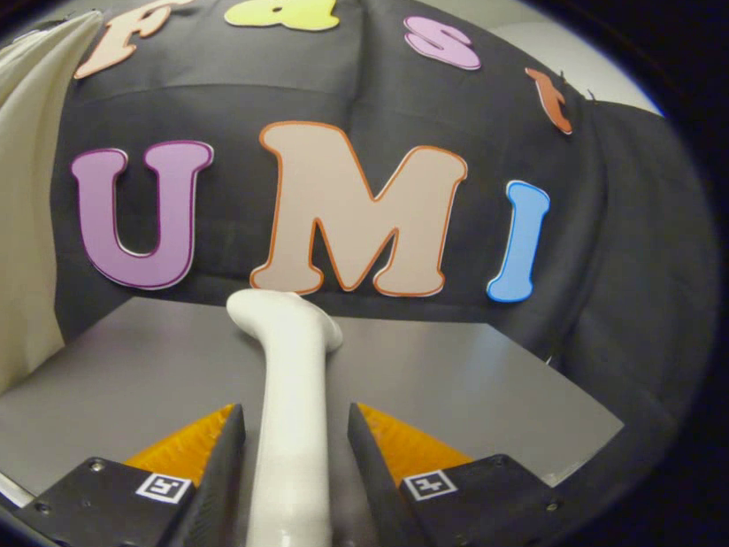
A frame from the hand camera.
| closer to camera (the spot at (145,336) vs the grey table at (127,381)) | The grey table at (127,381) |
| camera depth of the white garment steamer at (289,354) | 0.173 meters |
| which nearer the spot at (486,196) vs the spot at (280,158) | The spot at (280,158) |
| depth at the spot at (284,193) | 0.427 meters |
| camera depth of the spot at (474,396) | 0.224 meters |
| the spot at (522,189) depth | 0.549 meters |
| Euclidean distance the spot at (145,336) to the white garment steamer at (289,354) | 0.172 meters |
